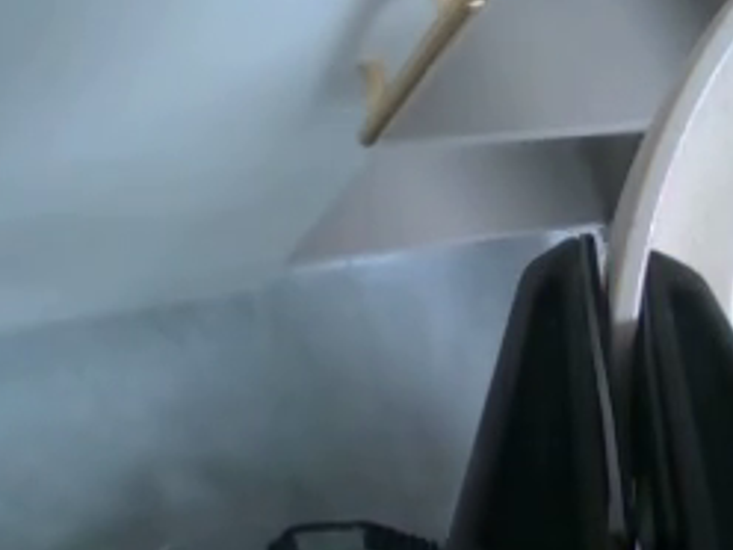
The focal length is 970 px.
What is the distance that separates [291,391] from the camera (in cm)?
98.9

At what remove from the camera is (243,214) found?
624 mm

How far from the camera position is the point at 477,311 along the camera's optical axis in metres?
1.062

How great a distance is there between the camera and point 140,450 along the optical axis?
93.9 cm

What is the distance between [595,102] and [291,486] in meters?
0.504

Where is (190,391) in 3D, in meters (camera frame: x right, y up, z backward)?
(-0.164, -0.113, -0.961)

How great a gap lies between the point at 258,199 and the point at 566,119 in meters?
0.223

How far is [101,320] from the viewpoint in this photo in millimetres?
943

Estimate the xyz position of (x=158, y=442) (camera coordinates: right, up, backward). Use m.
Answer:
(-0.191, -0.158, -0.945)

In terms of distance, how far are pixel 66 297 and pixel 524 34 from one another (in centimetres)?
38.6

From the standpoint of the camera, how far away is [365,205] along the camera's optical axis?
2.960ft

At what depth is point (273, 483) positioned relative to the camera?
3.173ft

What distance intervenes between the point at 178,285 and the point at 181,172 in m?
0.298

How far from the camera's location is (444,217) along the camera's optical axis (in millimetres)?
925

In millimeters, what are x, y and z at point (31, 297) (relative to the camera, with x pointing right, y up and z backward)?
(-233, -17, -734)

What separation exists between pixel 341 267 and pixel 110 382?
24.9cm

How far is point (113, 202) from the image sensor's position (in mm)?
529
